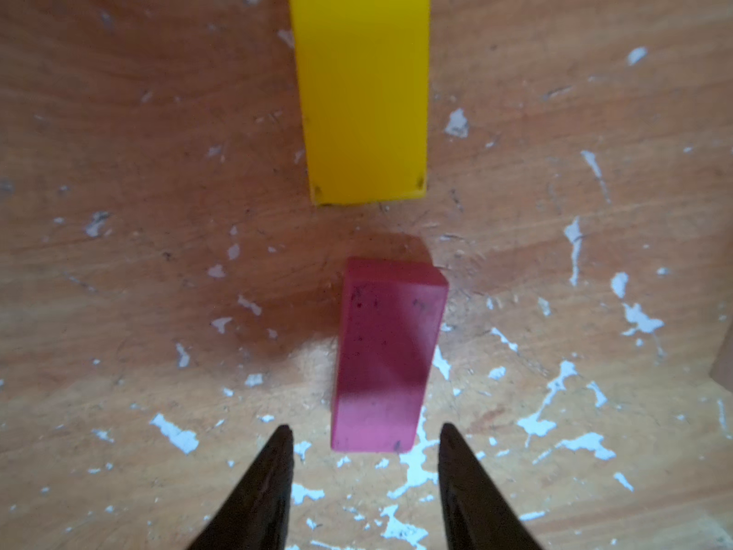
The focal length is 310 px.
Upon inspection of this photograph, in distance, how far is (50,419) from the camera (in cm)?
10.3

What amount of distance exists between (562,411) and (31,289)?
0.184 meters

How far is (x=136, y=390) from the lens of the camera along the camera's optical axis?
0.334 ft

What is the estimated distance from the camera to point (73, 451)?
109 millimetres

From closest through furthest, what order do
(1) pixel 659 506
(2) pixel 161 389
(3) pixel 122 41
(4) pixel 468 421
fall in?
1. (3) pixel 122 41
2. (2) pixel 161 389
3. (4) pixel 468 421
4. (1) pixel 659 506

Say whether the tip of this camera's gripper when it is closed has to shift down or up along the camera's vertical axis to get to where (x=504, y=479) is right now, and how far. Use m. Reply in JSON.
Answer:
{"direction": "down", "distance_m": 0.037}

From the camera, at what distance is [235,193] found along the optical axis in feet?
0.267

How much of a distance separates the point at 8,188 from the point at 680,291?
20.4cm

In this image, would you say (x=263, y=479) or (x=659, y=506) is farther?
(x=659, y=506)

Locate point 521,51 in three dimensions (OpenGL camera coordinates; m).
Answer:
(0.039, 0.052, -0.076)

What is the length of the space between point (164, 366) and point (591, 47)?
14.9 cm

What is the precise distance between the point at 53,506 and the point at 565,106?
214 mm

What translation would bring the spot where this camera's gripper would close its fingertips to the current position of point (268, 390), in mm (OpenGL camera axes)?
(-34, 10, -11)

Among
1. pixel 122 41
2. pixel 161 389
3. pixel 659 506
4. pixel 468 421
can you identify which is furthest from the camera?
pixel 659 506

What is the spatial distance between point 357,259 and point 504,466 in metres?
0.112

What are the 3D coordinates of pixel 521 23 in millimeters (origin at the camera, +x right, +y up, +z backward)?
(38, 57, -73)

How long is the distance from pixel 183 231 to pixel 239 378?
4.9cm

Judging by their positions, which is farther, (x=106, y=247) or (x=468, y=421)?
(x=468, y=421)

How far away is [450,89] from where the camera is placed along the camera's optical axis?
0.077 m

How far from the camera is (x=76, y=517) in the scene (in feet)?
0.397

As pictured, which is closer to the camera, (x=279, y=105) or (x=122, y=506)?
(x=279, y=105)

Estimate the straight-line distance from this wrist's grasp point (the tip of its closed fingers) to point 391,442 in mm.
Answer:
9

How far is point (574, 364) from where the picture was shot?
0.118 m

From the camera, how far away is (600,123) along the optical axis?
84 mm

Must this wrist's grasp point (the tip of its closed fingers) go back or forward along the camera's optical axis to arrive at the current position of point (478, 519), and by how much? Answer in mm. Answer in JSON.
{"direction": "back", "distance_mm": 32}

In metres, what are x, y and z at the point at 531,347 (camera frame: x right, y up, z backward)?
(0.060, -0.024, -0.112)

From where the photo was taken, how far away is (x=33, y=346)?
0.303 feet
